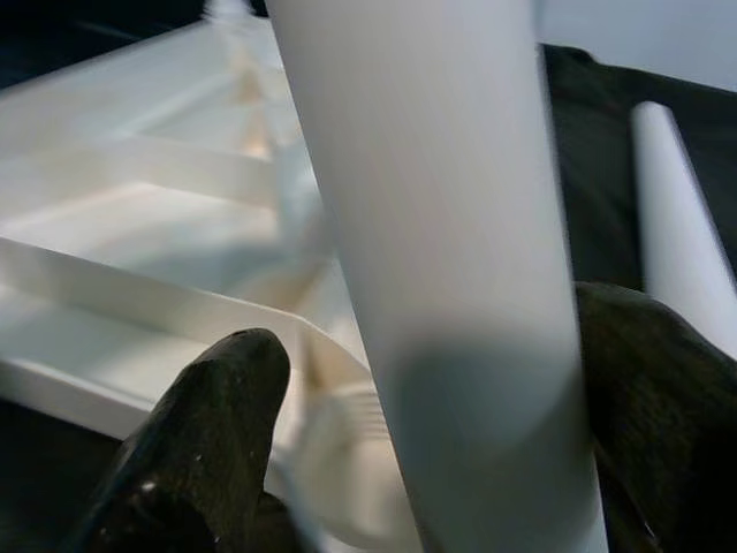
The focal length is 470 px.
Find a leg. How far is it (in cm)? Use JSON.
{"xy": [449, 287], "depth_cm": 6.8}
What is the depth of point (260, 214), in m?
0.28
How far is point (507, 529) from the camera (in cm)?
7.8
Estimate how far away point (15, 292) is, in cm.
22.0
